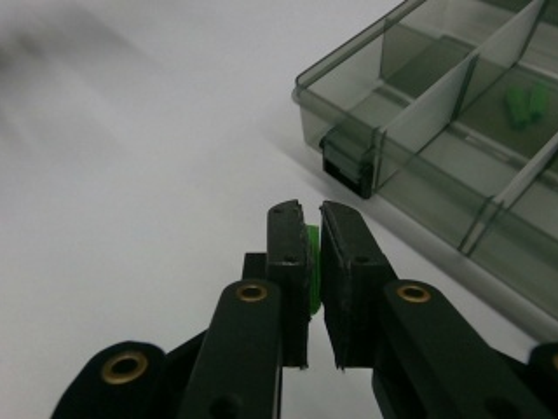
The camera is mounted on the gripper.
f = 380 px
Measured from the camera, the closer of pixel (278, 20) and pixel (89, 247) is pixel (89, 247).
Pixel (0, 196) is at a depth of 8.4 inches.
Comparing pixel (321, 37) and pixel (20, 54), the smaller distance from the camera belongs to pixel (321, 37).
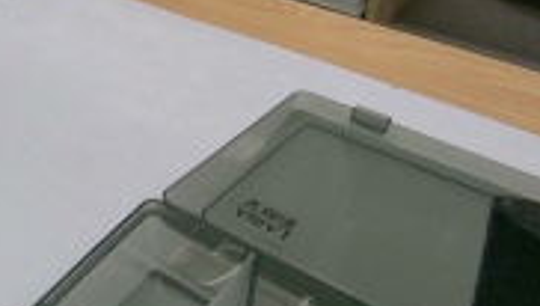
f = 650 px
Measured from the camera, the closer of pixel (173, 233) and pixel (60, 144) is pixel (173, 233).
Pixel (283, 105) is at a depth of 14.0 inches.
